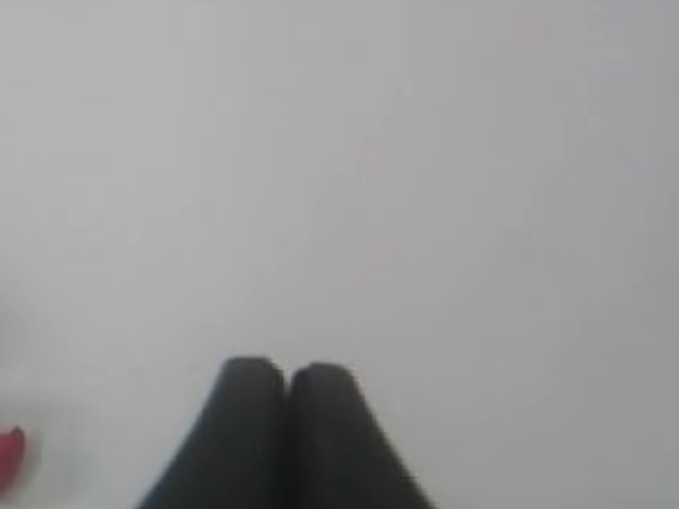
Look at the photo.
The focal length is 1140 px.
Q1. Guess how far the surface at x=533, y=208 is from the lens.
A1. 51.3 centimeters

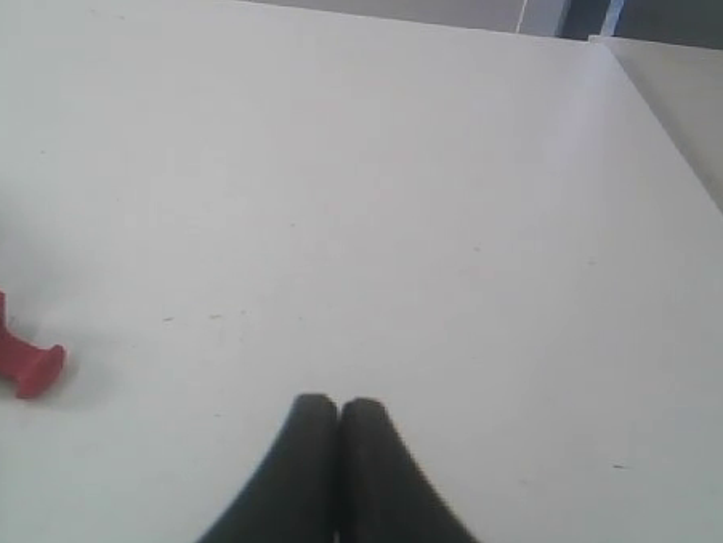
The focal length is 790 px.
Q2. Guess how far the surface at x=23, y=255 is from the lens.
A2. 38.7 centimeters

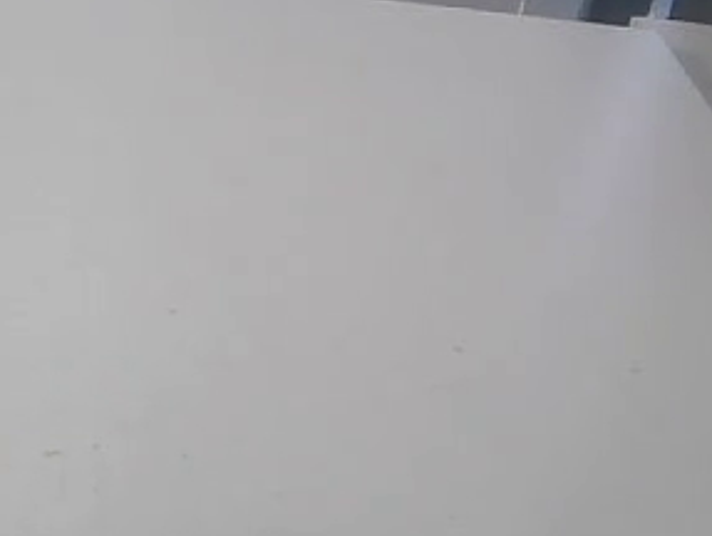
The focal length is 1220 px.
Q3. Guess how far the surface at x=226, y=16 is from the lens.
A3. 66.0 centimeters

